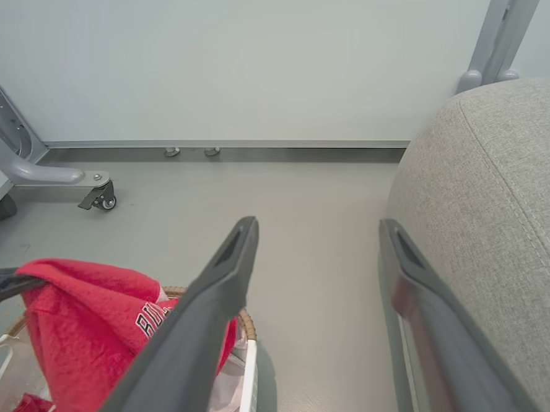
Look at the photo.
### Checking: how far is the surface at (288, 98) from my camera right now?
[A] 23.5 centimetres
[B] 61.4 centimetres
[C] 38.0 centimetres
[B]

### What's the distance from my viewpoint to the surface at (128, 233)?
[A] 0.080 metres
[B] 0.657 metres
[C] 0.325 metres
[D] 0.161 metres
[B]

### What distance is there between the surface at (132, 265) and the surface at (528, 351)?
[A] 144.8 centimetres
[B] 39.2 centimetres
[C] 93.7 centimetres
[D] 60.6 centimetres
[D]

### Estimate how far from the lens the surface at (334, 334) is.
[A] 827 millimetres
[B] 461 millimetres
[B]

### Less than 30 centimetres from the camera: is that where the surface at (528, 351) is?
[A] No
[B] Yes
[B]

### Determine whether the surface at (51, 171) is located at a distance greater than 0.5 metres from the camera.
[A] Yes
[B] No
[A]

